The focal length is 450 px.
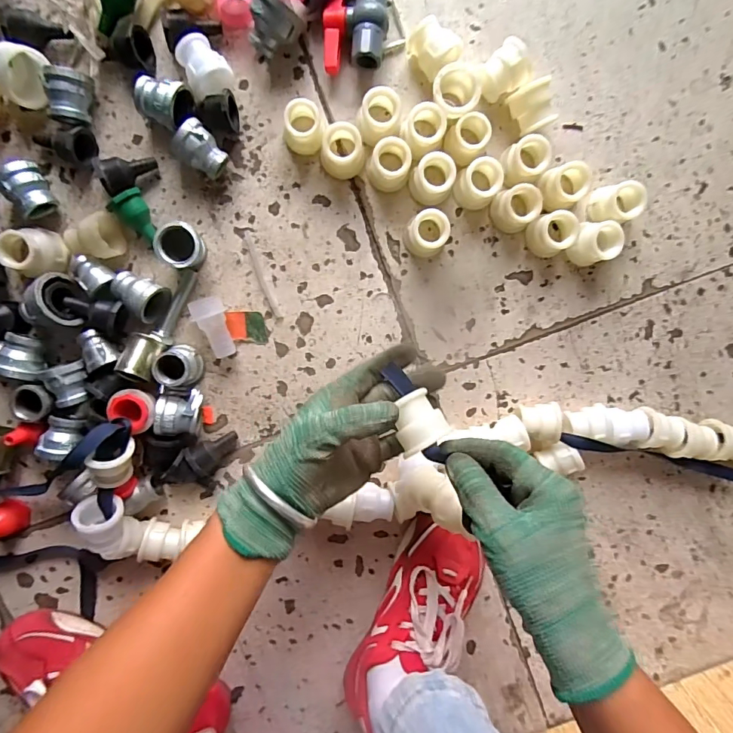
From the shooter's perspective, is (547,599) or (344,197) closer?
(547,599)

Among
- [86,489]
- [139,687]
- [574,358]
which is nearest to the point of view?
[139,687]

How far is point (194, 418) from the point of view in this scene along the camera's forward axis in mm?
434

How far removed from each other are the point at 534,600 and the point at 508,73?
0.432 metres

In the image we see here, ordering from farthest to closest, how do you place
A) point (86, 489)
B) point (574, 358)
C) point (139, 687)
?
point (574, 358) → point (86, 489) → point (139, 687)

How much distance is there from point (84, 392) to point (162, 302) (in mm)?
115

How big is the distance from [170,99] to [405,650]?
53.8 cm

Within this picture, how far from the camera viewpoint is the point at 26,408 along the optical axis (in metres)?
0.423

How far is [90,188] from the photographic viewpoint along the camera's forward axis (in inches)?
16.88

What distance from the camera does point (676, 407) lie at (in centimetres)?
48.5

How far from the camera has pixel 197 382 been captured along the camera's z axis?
17.85 inches

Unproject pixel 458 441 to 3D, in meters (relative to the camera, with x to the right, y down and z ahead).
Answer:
(0.064, 0.052, 0.308)

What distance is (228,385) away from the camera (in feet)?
1.518

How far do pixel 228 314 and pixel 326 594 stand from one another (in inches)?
12.78

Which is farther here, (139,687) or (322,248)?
(322,248)

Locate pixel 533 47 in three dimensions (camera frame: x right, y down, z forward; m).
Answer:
(0.164, -0.314, 0.438)

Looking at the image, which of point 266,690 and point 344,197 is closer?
point 344,197

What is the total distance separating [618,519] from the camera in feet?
1.647

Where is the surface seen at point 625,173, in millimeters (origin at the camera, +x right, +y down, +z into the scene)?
(267, -199, 460)

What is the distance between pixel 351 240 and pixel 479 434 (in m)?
0.236

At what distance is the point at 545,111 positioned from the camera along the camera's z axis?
0.419 meters

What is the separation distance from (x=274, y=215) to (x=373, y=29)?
7.39 inches

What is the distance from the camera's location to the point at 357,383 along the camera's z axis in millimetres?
338
